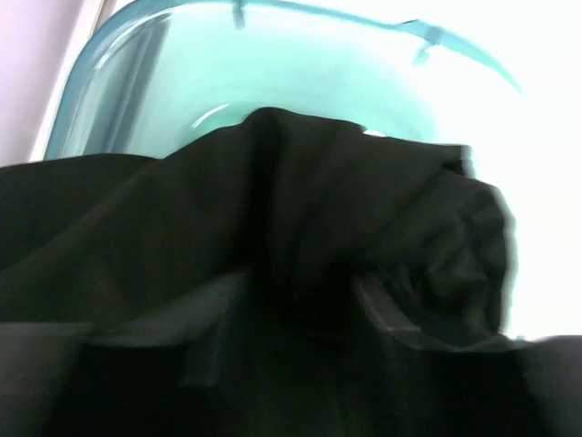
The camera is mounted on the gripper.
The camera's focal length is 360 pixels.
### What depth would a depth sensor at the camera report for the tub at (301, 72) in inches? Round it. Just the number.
9

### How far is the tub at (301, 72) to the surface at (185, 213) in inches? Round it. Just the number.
6

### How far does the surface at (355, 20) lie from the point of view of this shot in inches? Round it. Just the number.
7

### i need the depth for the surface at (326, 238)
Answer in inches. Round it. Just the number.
5

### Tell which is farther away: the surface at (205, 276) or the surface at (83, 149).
surface at (83, 149)

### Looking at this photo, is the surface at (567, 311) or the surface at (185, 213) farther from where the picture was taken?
surface at (567, 311)

